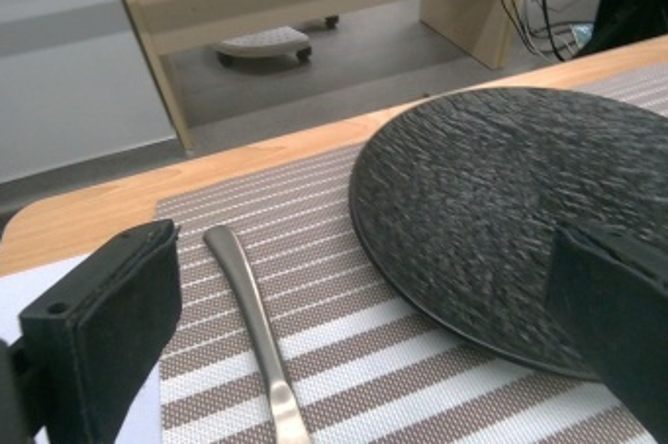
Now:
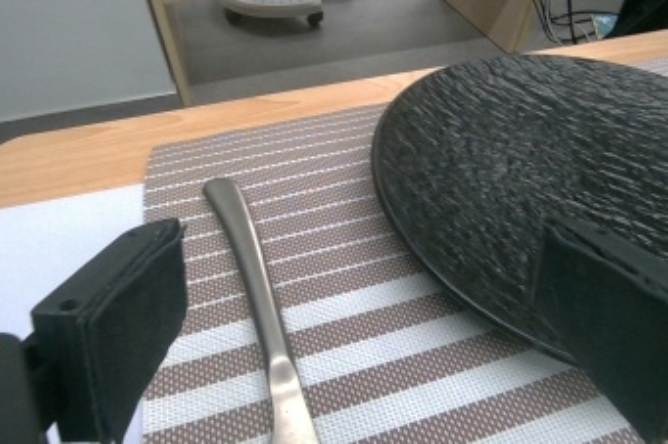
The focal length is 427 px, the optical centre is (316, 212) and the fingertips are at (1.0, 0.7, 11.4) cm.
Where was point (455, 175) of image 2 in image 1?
[426, 205]
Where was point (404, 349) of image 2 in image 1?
[388, 366]
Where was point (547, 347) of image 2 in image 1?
[509, 355]
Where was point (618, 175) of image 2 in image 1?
[572, 192]
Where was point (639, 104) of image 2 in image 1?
[589, 125]
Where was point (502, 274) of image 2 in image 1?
[468, 292]
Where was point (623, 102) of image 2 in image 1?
[575, 124]
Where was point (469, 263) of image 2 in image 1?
[438, 284]
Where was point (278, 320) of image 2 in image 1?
[276, 349]
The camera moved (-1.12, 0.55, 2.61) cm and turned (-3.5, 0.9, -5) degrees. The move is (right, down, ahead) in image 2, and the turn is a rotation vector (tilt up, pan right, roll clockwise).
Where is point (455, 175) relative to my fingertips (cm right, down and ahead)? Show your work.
Same point in image 1: (426, 205)
Lens distortion: small
With the camera's turn undone = (426, 205) rotated by (3.5, -0.9, 5) degrees = (420, 188)
Parallax in x = 420 − 455 = -35 px
Pixels from centre = 420 − 316 = 104 px
Depth = (focal length × move right − pixels from centre × move ahead) / parallax = (427 × (-1.12) − 104 × 2.61) / (-35) = (-478.24 − 271.44) / (-35) = -749.68 / (-35) = 21.4 cm
Right of the camera = (x − centre x) × depth / focal length = (455 − 316) × 21.4 / 427 = 7.0 cm
Down from the camera = (y − centre y) × depth / focal length = (175 − 212) × 21.4 / 427 = -1.9 cm
From the fingertips = (right, down, depth) − fingertips = (7.0, -1.9, 21.4) − (1.0, 0.7, 11.4) = (6.0, -2.6, 10.0) cm
Would the fingertips close on that exact spot? no
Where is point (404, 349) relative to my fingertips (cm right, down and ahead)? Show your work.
Same point in image 1: (388, 366)
Lens distortion: small
With the camera's turn undone = (388, 366) rotated by (3.5, -0.9, 5) degrees = (367, 342)
Parallax in x = 367 − 404 = -37 px
Pixels from centre = 367 − 316 = 51 px
Depth = (focal length × move right − pixels from centre × move ahead) / parallax = (427 × (-1.12) − 51 × 2.61) / (-37) = (-478.24 − 133.11) / (-37) = -611.35 / (-37) = 16.5 cm
Right of the camera = (x − centre x) × depth / focal length = (404 − 316) × 16.5 / 427 = 3.4 cm
Down from the camera = (y − centre y) × depth / focal length = (349 − 212) × 16.5 / 427 = 5.3 cm
From the fingertips = (right, down, depth) − fingertips = (3.4, 5.3, 16.5) − (1.0, 0.7, 11.4) = (2.4, 4.6, 5.1) cm
Would the fingertips close on that exact spot? no
